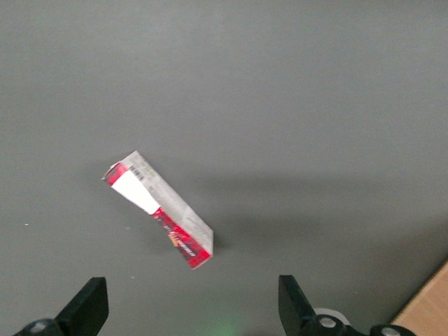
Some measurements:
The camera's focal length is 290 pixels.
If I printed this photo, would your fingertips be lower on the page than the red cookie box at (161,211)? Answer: yes
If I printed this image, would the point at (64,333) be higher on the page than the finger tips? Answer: no
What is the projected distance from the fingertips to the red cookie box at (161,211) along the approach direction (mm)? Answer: 291
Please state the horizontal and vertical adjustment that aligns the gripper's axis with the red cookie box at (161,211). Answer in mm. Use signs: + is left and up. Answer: [+65, -38]
